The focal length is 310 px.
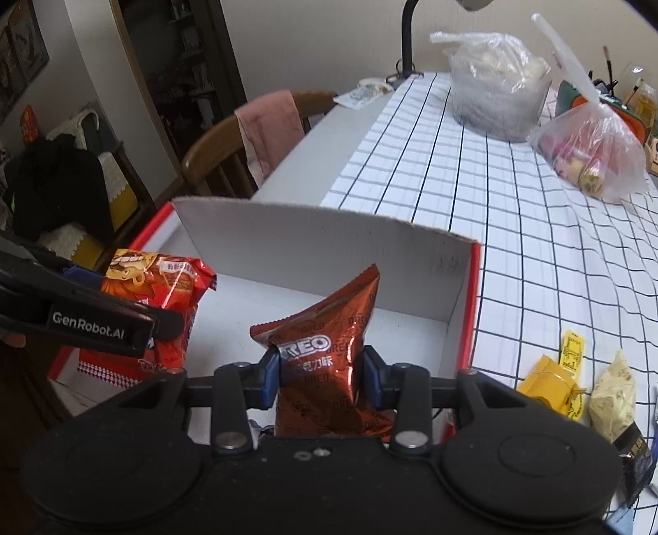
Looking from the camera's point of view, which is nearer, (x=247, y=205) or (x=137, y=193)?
(x=247, y=205)

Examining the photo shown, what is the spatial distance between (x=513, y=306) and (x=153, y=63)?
11.594ft

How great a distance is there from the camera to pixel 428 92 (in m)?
0.588

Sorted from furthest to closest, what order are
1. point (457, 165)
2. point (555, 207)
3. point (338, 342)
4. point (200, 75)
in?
point (200, 75), point (457, 165), point (555, 207), point (338, 342)

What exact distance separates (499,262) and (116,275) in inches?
14.32

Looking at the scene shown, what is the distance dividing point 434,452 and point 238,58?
4.013 feet

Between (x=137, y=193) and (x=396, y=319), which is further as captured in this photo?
(x=137, y=193)

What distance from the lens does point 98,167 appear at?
1.209m

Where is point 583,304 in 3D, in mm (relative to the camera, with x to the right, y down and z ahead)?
(287, 26, 246)

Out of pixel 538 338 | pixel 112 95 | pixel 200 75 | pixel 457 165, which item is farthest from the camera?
pixel 200 75

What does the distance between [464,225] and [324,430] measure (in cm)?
30.9

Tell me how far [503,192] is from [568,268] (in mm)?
150

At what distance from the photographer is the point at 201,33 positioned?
5.619ft

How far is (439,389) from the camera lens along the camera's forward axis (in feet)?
0.285

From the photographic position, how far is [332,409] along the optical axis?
116mm

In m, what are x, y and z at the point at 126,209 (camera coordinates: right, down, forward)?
(-1.144, -0.413, 1.478)

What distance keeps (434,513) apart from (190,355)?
0.957ft

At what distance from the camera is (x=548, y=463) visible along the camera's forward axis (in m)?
0.040

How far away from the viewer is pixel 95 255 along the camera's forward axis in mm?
1322

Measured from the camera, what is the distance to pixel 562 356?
0.695ft

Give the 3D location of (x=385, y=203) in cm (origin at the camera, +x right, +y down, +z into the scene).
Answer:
(8.1, -9.9, 38.3)

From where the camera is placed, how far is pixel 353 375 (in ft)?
0.379

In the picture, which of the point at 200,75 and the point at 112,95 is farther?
the point at 200,75
